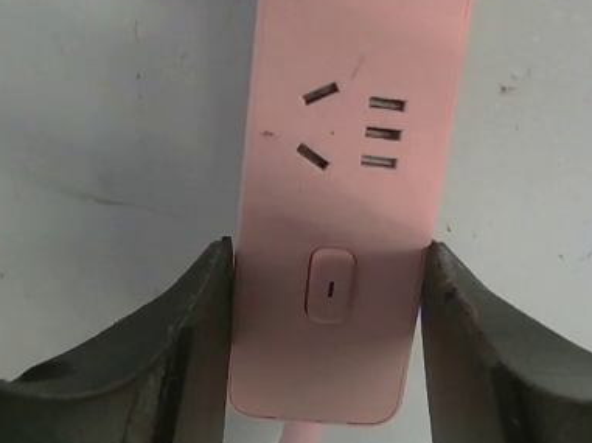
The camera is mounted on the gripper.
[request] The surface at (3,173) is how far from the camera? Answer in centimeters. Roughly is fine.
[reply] 16
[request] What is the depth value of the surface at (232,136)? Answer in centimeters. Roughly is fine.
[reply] 16
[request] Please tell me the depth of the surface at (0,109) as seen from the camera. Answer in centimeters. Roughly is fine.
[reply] 16
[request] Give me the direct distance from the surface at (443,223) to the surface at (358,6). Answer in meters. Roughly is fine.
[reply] 0.07
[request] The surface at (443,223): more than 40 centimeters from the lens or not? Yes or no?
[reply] No.
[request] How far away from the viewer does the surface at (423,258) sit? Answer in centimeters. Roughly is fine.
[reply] 14
